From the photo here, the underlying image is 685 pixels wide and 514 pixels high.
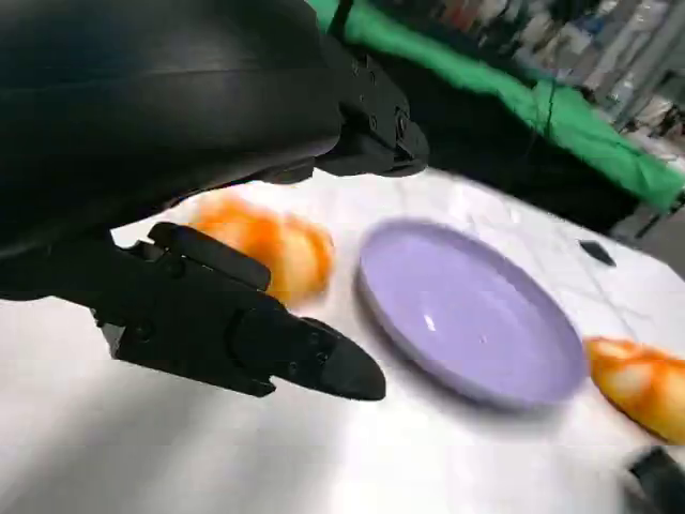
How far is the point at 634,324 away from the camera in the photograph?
1.567ft

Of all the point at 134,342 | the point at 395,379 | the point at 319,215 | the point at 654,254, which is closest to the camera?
the point at 134,342

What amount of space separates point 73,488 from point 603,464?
1.019ft

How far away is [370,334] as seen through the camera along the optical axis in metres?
0.30

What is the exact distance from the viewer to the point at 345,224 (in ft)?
1.33

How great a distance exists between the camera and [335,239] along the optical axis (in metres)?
0.38

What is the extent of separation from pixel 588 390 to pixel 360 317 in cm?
20.2

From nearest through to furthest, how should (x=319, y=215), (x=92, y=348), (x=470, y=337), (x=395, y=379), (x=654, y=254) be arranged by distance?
(x=92, y=348), (x=395, y=379), (x=470, y=337), (x=319, y=215), (x=654, y=254)

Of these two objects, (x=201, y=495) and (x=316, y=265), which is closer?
(x=201, y=495)

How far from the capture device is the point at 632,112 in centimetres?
132.3

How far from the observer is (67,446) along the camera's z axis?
174mm

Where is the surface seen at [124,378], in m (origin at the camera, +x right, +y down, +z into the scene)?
(-0.110, 0.059, 0.206)

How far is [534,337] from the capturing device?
14.03 inches

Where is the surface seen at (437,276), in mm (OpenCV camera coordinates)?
(80, 16, 379)

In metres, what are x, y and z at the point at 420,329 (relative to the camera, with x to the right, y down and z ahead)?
(0.054, 0.053, 0.317)

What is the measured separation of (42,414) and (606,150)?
0.97 metres

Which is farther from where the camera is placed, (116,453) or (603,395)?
(603,395)

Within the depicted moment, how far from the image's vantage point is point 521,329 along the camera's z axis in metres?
0.36

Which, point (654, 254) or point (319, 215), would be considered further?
point (654, 254)

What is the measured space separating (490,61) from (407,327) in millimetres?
1086

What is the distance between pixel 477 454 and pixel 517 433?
0.141ft

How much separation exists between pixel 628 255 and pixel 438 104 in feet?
1.43

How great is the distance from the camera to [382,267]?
0.35 meters
